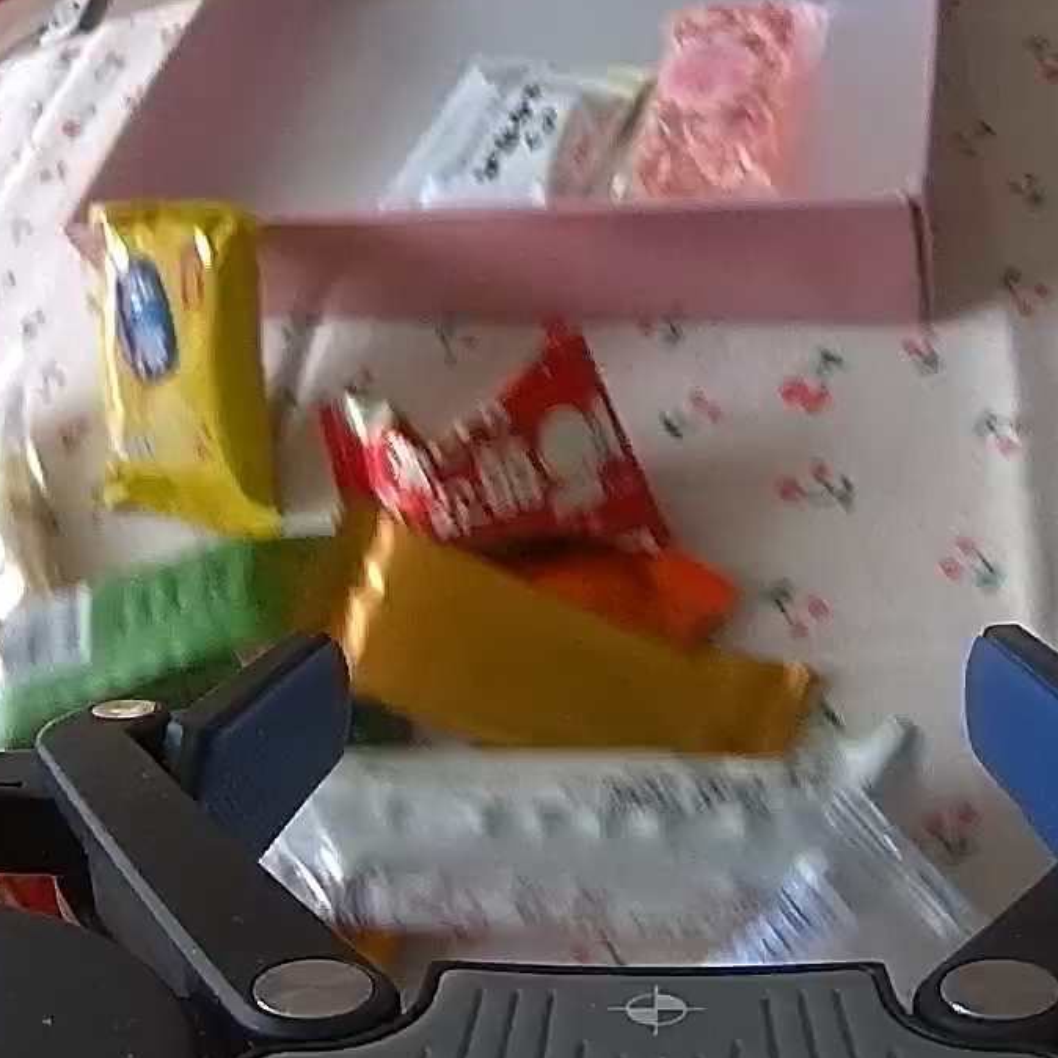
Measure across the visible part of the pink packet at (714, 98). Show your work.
Real span ≈ 4.1 cm
Edges: (653, 85), (802, 118)
Apparent span = √((802 − 653)² + (118 − 85)²) = 153 px
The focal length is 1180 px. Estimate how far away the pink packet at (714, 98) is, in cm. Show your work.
Distance from the camera = focal length × real span / apparent span = 1180 × 4.1 / 153 = 31.6 cm
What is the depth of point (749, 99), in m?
0.31
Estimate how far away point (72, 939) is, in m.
0.06
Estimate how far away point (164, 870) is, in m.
0.07
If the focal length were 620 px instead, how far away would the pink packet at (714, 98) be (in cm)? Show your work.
Distance from the camera = focal length × real span / apparent span = 620 × 4.1 / 153 = 16.6 cm
